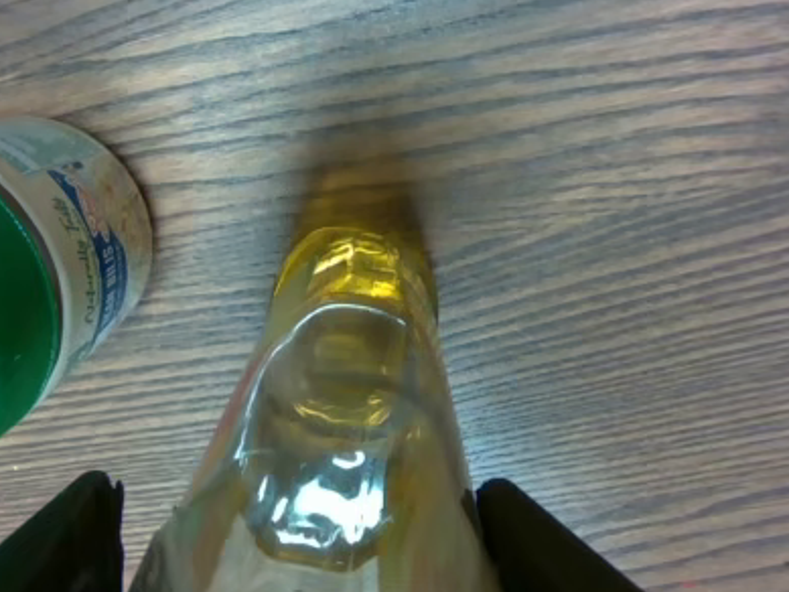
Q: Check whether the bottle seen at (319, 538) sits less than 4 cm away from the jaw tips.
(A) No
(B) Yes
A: B
